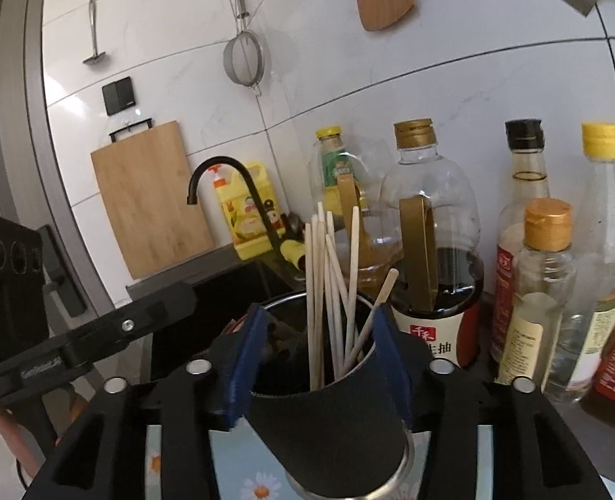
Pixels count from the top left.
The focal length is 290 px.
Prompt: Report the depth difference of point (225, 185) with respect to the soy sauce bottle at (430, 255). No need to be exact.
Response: 50 cm

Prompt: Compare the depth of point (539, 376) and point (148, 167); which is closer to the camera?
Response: point (539, 376)

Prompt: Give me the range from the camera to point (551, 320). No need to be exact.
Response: 14 cm

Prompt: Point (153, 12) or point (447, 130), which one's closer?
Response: point (447, 130)

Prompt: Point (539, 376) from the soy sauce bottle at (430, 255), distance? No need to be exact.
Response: 14 cm

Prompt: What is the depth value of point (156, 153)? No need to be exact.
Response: 65 cm

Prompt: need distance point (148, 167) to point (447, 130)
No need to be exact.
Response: 68 cm

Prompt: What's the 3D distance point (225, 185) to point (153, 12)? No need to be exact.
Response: 58 cm

